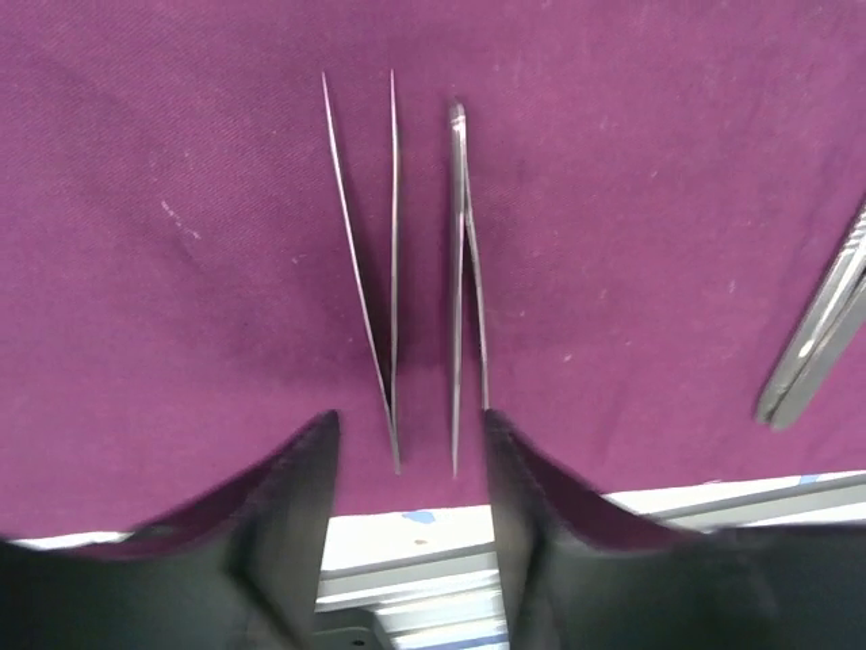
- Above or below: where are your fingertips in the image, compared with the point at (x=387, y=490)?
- Above
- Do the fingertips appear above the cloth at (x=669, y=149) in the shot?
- Nope
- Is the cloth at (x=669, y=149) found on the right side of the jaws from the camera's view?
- Yep
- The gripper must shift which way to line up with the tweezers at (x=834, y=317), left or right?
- Right
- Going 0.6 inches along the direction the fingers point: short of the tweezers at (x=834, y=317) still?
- Yep
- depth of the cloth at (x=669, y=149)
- 5.4 inches
